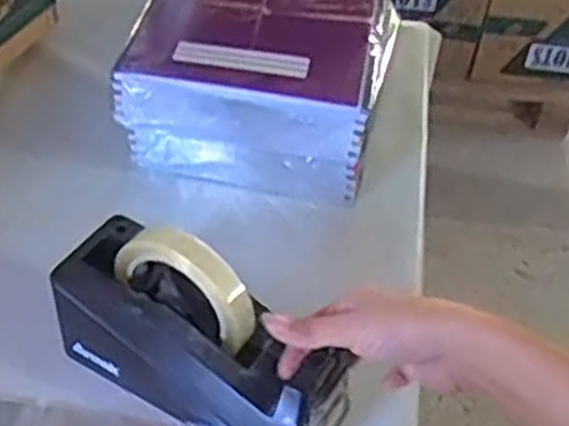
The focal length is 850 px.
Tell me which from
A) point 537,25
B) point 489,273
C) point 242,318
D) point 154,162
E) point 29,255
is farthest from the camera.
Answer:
point 537,25

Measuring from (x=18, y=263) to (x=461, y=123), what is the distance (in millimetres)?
1611

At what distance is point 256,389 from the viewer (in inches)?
21.11

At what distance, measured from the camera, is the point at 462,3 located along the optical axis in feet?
6.440

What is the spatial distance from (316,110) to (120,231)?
0.186 metres

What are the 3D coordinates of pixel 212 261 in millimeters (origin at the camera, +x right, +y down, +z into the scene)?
(-45, 30, 526)

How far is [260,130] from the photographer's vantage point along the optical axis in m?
0.699

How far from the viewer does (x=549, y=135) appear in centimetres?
214.3

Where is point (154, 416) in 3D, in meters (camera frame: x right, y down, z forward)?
(-0.089, 0.140, 0.572)

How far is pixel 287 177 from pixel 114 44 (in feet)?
0.860

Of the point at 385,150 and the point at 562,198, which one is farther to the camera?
the point at 562,198

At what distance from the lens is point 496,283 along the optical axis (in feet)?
5.857

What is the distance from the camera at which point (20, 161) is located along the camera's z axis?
76.7 cm

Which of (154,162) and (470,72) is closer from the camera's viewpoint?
(154,162)

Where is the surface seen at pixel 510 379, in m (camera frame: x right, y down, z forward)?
(0.118, 0.088, 0.452)

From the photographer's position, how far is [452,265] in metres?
1.798

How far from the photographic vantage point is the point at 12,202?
727mm

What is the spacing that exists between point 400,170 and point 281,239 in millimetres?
134

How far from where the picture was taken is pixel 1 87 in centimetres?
85.6

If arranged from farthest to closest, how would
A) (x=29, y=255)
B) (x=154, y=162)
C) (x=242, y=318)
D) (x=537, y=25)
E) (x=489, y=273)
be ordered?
(x=537, y=25) → (x=489, y=273) → (x=154, y=162) → (x=29, y=255) → (x=242, y=318)

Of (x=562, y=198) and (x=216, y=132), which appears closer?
(x=216, y=132)

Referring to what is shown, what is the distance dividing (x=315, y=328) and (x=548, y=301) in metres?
1.354

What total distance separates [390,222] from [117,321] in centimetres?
29.8
